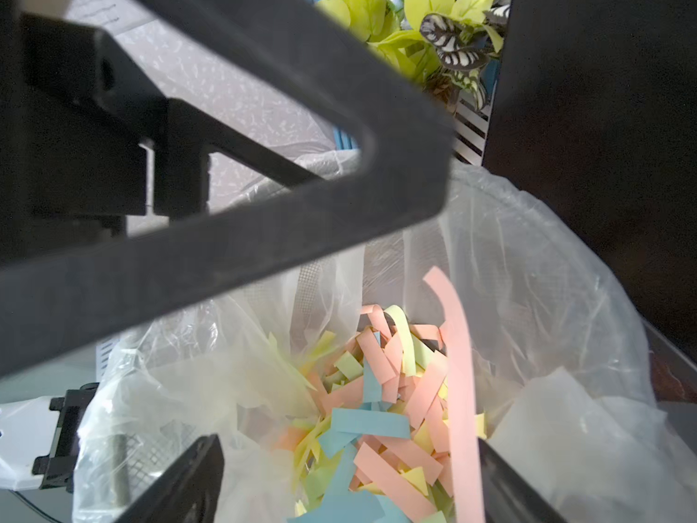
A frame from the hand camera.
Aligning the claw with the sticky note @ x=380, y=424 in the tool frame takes 3.9cm right and 16.4cm down.
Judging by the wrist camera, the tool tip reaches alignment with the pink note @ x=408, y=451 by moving down.
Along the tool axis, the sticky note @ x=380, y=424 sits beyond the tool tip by 14.1cm.
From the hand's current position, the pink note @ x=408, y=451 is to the right.
